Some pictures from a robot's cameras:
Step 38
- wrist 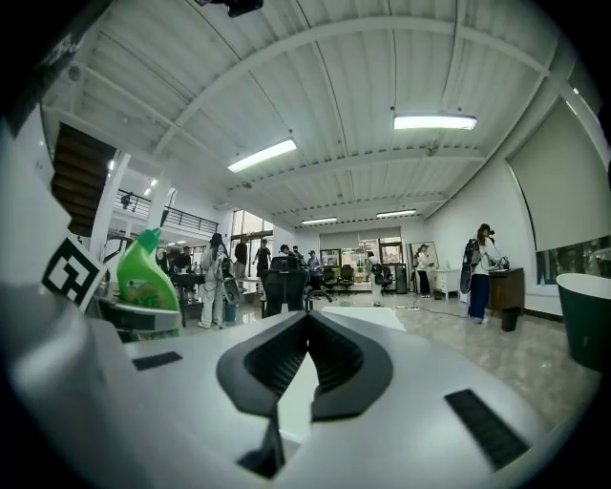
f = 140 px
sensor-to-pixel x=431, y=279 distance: 3.69 metres.
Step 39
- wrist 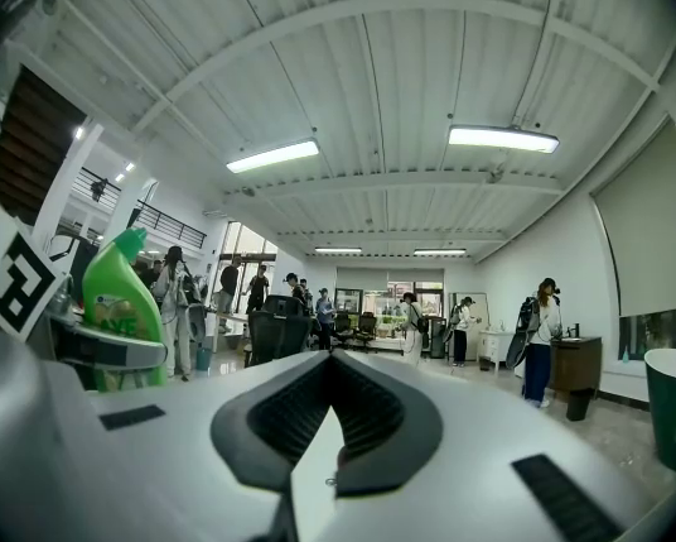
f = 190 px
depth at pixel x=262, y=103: 1.39 metres.
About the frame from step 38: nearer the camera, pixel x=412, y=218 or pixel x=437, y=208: Pixel x=437, y=208.
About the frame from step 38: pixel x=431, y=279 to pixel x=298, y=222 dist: 4.86 metres.
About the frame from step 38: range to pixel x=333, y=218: 4.44 metres.
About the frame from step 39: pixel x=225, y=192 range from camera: 2.99 metres.
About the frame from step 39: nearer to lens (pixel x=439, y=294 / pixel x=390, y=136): Pixel x=390, y=136.
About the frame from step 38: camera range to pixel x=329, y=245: 4.99 metres.
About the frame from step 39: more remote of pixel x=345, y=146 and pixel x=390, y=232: Pixel x=390, y=232.
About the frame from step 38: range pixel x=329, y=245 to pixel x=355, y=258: 0.98 metres.
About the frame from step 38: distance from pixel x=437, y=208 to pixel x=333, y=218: 3.28 metres.
